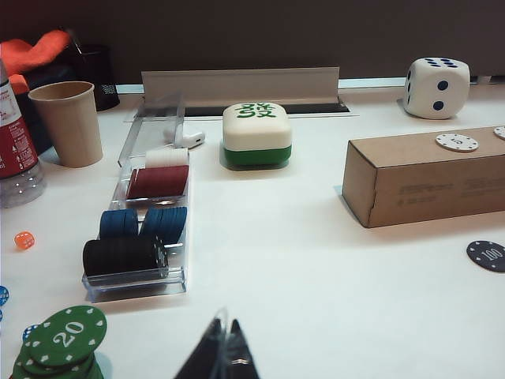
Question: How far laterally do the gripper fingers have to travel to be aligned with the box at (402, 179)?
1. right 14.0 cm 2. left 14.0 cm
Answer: 1

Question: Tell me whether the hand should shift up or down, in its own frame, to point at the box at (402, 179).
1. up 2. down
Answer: 2

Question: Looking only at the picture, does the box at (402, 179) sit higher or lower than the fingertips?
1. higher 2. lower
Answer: 1

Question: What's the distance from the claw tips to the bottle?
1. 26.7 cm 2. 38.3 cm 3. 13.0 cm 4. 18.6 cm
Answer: 2

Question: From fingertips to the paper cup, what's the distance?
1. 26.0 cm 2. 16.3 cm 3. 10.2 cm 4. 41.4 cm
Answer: 4

